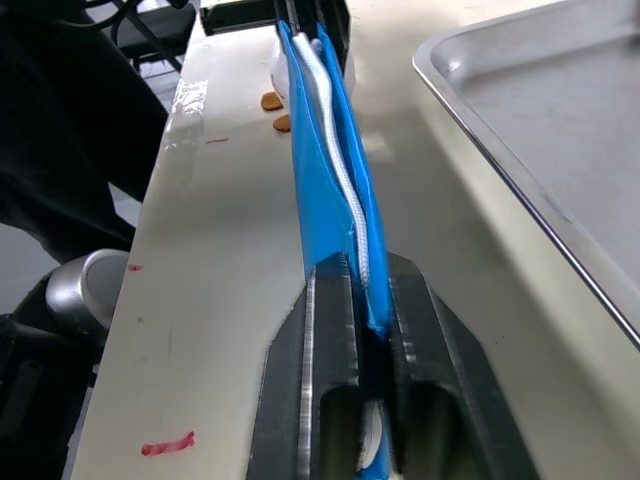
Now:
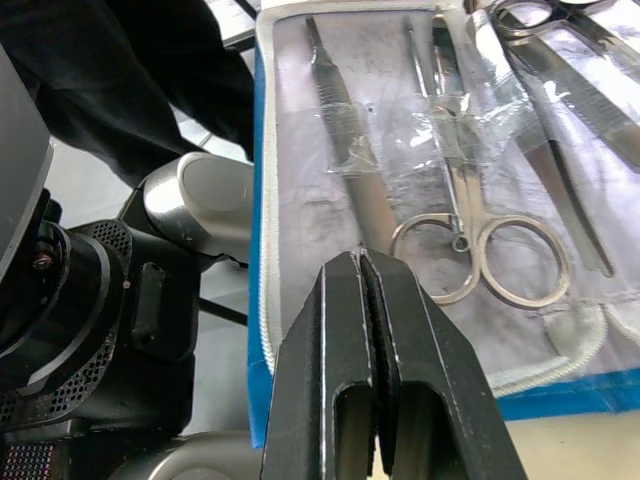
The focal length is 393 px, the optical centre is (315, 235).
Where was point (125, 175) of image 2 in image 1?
[54, 252]
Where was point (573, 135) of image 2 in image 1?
hidden
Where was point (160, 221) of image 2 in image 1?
[58, 315]
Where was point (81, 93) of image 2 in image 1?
[17, 177]
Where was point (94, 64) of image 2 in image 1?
[34, 152]
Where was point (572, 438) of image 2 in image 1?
out of view
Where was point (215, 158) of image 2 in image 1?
[124, 256]
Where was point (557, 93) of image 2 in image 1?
hidden
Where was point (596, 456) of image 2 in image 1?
out of view
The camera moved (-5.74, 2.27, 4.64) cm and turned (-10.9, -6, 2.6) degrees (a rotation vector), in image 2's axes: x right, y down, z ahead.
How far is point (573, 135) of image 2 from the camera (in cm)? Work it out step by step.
Match in image 1: hidden, so can't triangulate
Depth ≈ 11.3 cm
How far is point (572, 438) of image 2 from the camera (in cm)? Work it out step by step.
Match in image 1: out of view, so can't triangulate
Depth ≈ 8.3 cm
